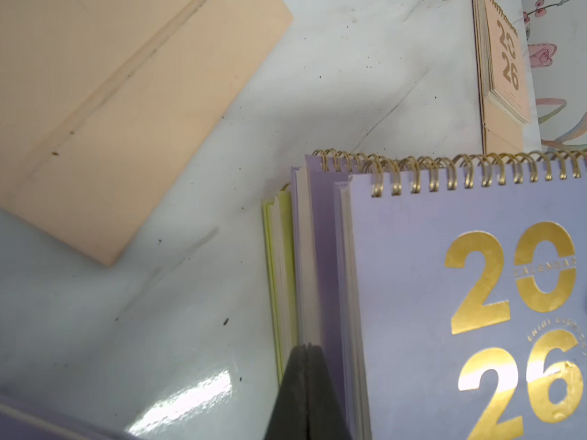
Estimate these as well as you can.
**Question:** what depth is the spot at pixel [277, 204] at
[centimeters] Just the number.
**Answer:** 14.1

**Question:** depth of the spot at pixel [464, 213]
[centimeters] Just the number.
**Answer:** 10.9

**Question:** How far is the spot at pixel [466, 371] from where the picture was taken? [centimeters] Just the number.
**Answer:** 11.2

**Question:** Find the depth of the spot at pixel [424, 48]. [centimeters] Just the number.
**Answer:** 26.2

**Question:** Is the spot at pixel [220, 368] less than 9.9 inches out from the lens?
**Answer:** Yes

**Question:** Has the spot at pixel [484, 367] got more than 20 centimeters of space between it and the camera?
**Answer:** No

